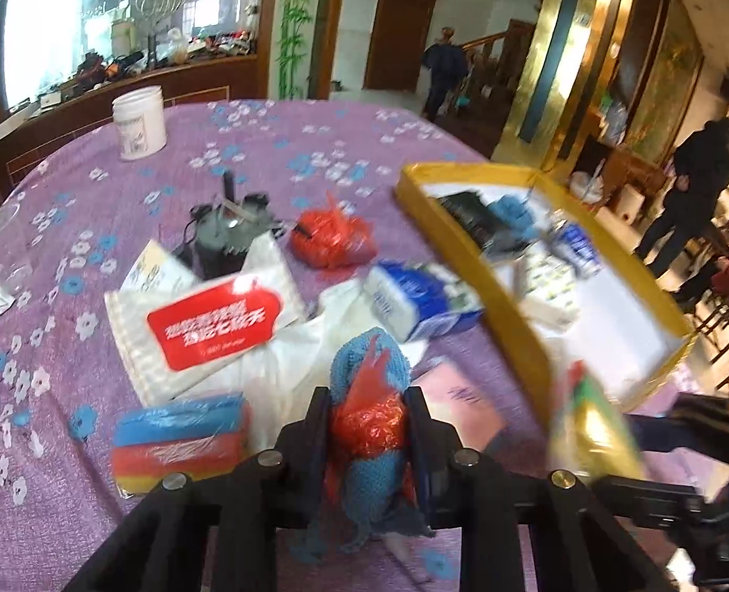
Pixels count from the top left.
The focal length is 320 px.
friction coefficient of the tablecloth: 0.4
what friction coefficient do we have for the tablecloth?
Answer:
The tablecloth's friction coefficient is given as 0.4.
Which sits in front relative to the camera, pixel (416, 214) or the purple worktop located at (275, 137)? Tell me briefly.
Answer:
Pixel (416, 214), by the look of it.
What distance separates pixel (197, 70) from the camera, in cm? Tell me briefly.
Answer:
Depth: 79.1 cm.
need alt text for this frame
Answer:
A black gripper holds a blue and red item over a cluttered table beside a yellow-rimmed box.
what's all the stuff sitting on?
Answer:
a purple floral tablecloth
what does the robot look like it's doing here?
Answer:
sorting small items on a table
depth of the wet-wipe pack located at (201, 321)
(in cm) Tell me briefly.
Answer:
It's roughly 16.1 cm from the lens.
